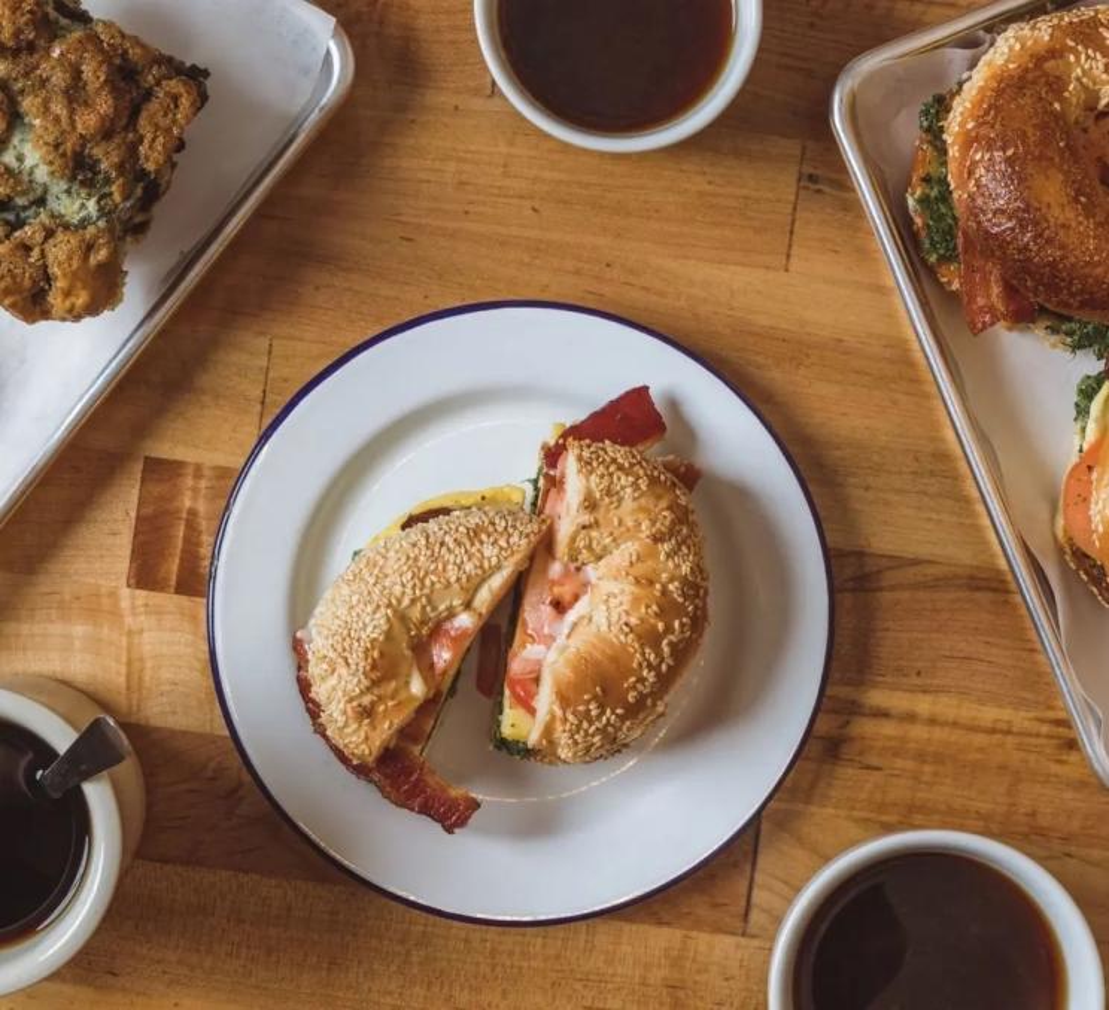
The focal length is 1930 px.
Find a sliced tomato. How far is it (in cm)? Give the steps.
Location: (1082, 499)
Edge pixels: (1079, 547), (1087, 449)
Apparent size = √((1087 − 1079)² + (547 − 449)²) = 98 px
True size ≈ 3.8 cm
Distance = focal length × true size / apparent size = 1930 × 3.8 / 98 = 74.8 cm
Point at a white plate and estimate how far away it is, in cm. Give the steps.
Location: (482, 441)
Edge pixels: (334, 365), (705, 857)
Apparent size = √((705 − 334)² + (857 − 365)²) = 616 px
True size ≈ 23.4 cm
Distance = focal length × true size / apparent size = 1930 × 23.4 / 616 = 73.3 cm
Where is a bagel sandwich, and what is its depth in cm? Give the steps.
Location: (604, 590)
Edge pixels: (571, 763), (643, 388)
Apparent size = √((643 − 571)² + (763 − 388)²) = 382 px
True size ≈ 14.0 cm
Distance = focal length × true size / apparent size = 1930 × 14.0 / 382 = 70.7 cm
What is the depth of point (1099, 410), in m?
0.735
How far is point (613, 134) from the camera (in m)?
0.719
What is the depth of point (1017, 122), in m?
0.702
